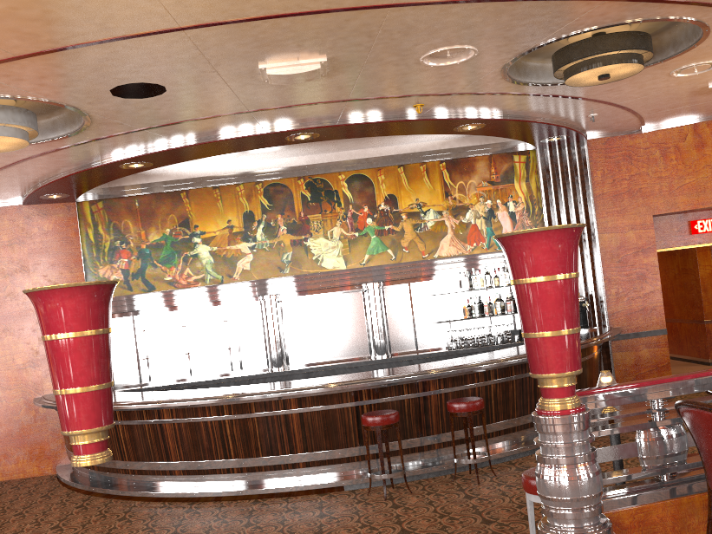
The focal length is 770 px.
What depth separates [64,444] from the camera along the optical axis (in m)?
9.96

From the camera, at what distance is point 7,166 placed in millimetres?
7937

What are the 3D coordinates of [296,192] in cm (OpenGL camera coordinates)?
(-81, 100, -1046)

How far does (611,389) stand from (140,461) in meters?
5.80

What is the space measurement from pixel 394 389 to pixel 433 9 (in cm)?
380

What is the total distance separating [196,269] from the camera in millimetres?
10364

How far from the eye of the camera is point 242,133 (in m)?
7.66

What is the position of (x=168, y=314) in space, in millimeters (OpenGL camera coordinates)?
(-2578, -651, -10521)

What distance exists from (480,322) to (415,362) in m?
1.17

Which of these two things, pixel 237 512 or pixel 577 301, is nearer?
pixel 577 301

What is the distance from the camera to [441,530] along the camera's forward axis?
5.78 m

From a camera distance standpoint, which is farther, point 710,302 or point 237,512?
point 710,302

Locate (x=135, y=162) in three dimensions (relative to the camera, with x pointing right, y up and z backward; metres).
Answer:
(-2.35, 1.11, -8.21)

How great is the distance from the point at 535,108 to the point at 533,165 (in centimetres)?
238

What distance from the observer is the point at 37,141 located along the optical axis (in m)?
7.10

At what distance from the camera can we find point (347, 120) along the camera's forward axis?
25.2 feet

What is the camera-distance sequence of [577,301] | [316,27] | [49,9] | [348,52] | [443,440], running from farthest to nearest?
[443,440] > [348,52] > [316,27] > [49,9] > [577,301]

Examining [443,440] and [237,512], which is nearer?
[237,512]

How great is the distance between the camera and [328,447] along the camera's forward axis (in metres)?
7.45

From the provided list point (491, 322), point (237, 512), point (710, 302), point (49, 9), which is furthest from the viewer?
point (710, 302)

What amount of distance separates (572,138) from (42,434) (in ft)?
25.9

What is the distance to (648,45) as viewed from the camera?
20.6 feet

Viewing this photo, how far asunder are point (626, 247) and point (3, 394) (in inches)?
332
